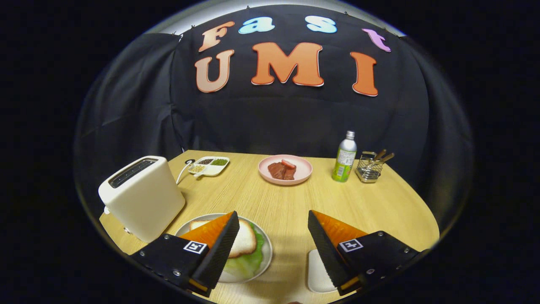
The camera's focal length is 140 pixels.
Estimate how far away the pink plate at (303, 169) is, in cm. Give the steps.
Actual size ≈ 20.2 cm
Edges: (258, 169), (312, 169)
Size in pixels = 312 - 258 = 54 px
Distance = focal length · actual size / size in pixels = 140 · 20.2 / 54 = 52.4 cm
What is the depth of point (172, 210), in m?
0.249
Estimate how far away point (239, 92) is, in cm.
66.1
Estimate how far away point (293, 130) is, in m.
0.705
